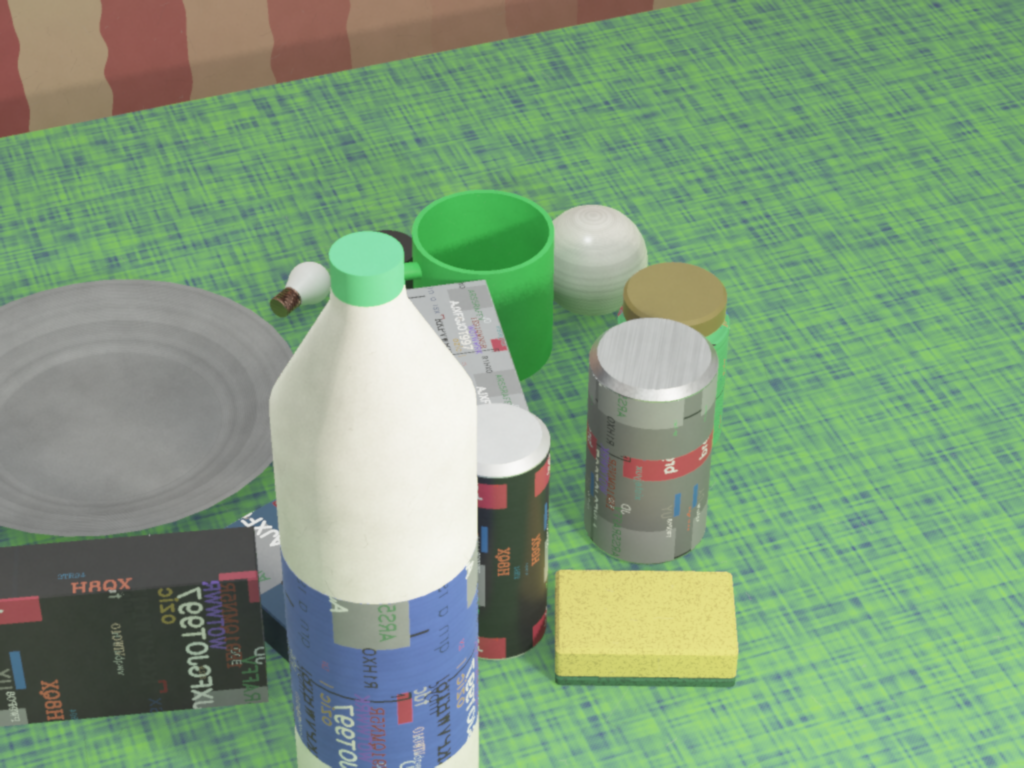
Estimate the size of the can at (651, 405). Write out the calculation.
Real span ≈ 13.3 cm
Opposite edges: (646, 564), (654, 318)
Span in the image = √((654 − 646)² + (564 − 318)²) = 246 px
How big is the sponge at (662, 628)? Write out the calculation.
Real span ≈ 9.0 cm
Opposite edges: (555, 627), (735, 629)
Span in the image = √((735 − 555)² + (629 − 627)²) = 180 px
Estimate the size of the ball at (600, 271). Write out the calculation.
Real span ≈ 6.4 cm
Opposite edges: (600, 205), (600, 314)
Span in the image = 314 − 205 = 109 px
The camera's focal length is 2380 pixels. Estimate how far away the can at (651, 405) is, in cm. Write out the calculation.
Distance = focal length × real span ÷ span in the image = 2380 × 13.3 ÷ 246 = 128.7 cm
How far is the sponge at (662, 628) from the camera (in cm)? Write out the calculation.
Distance = focal length × real span ÷ span in the image = 2380 × 9.0 ÷ 180 = 119.0 cm
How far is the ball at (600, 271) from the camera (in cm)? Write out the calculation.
Distance = focal length × real span ÷ span in the image = 2380 × 6.4 ÷ 109 = 139.7 cm
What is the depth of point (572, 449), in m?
1.338
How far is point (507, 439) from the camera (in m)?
1.142
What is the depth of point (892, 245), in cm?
148.7
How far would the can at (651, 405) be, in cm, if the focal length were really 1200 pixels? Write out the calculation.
Distance = focal length × real span ÷ span in the image = 1200 × 13.3 ÷ 246 = 64.9 cm
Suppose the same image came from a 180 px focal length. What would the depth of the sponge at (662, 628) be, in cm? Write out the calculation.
Distance = focal length × real span ÷ span in the image = 180 × 9.0 ÷ 180 = 9.0 cm
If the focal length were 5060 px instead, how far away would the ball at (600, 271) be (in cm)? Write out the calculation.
Distance = focal length × real span ÷ span in the image = 5060 × 6.4 ÷ 109 = 297.1 cm
